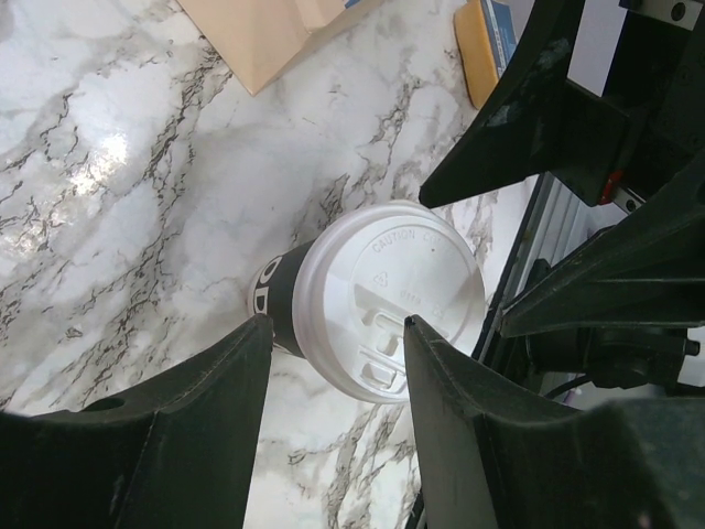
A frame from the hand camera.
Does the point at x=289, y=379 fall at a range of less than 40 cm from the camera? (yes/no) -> Yes.
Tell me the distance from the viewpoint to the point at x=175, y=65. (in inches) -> 9.9 in.
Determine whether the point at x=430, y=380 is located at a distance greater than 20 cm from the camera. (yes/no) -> No.
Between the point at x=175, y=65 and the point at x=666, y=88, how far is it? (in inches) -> 9.9 in.
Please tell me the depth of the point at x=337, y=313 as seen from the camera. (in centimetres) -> 17.0 cm.
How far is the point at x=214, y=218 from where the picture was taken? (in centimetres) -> 25.9 cm.
